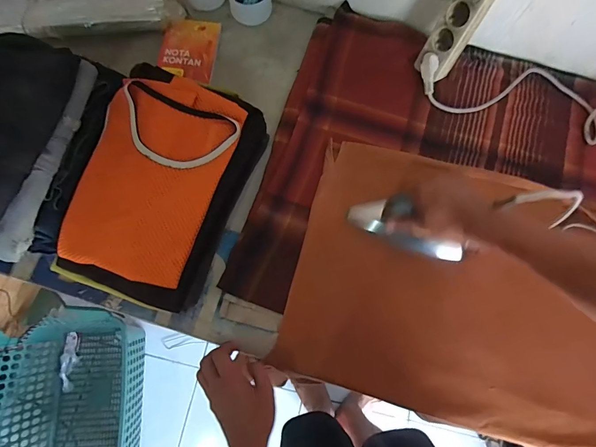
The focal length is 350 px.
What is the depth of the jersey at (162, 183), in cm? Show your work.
Opposite edges: (190, 80), (111, 272)
Actual size: about 30.4 cm
Size in pixels = sqrt((190 - 111)^2 + (272 - 80)^2) = 208 px
Depth = focal length * actual size / size in pixels = 350 * 30.4 / 208 = 51.2 cm
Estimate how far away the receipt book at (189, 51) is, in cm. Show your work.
Opposite edges: (195, 20), (181, 76)
Actual size: about 11.3 cm
Size in pixels = sqrt((195 - 181)^2 + (76 - 20)^2) = 58 px
Depth = focal length * actual size / size in pixels = 350 * 11.3 / 58 = 68.2 cm
